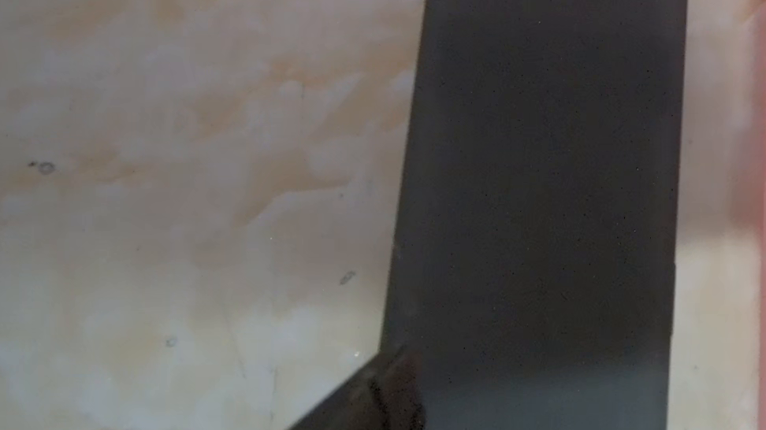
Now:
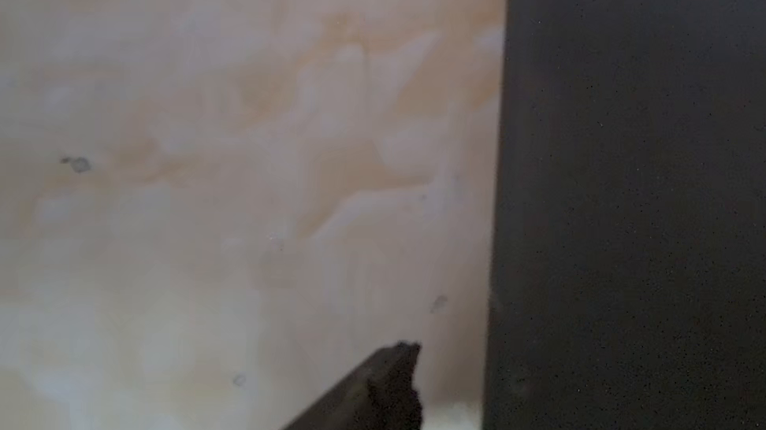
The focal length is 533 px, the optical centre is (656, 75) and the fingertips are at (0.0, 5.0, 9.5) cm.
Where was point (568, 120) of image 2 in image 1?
[455, 132]
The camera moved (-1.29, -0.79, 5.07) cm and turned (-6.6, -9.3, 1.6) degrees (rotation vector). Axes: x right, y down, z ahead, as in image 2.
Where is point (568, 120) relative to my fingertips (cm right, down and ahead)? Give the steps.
Match in image 1: (455, 132)
Lens distortion: small
With the camera's turn undone = (455, 132) rotated by (6.6, 9.3, -1.6) degrees = (551, 73)
Shift in y = 73 − 120 = -47 px
Pixels from centre = 73 − 75 = -2 px
Depth = (focal length × move down − pixels from centre × move ahead) ÷ shift = (533 × (-0.79) − (-2) × 5.07) ÷ (-47) = (-421.07 − (-10.14)) ÷ (-47) = -410.93 ÷ (-47) = 8.7 cm
Right of the camera = (x − centre x) × depth ÷ focal length = (568 − 656) × 8.7 ÷ 533 = -1.4 cm
Down from the camera = (y − centre y) × depth ÷ focal length = (120 − 75) × 8.7 ÷ 533 = 0.7 cm
From the fingertips = (right, down, depth) − fingertips = (-1.4, 0.7, 8.7) − (0.0, 5.0, 9.5) = (-1.4, -4.3, -0.8) cm
Is that point where the fingertips would close? no
